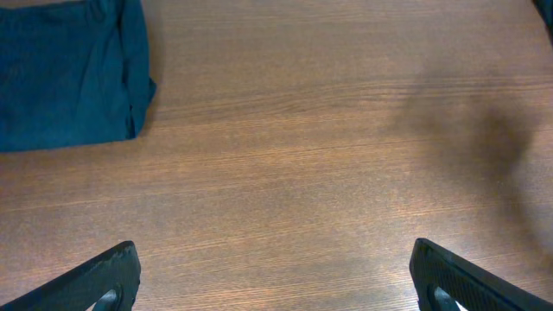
Please say if the dark bluish cloth located at (x=78, y=86) is on the left or right of the tool.
Answer: left
Measured only along the gripper's pointing direction, how far away from the fingertips is the dark bluish cloth located at (x=78, y=86) (mm)?
Answer: 291mm
